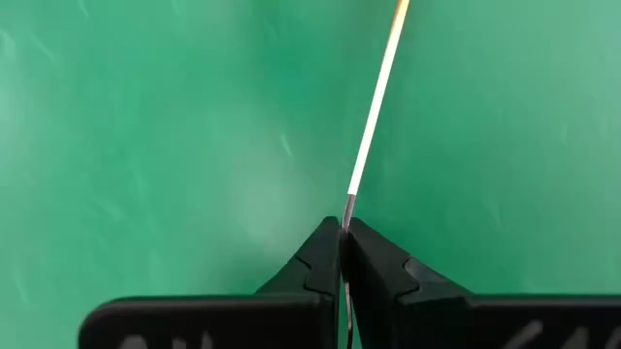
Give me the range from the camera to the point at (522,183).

11.0 cm

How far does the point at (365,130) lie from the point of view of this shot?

12.2 cm

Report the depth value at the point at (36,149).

14.3 cm

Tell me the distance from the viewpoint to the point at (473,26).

12.4 cm

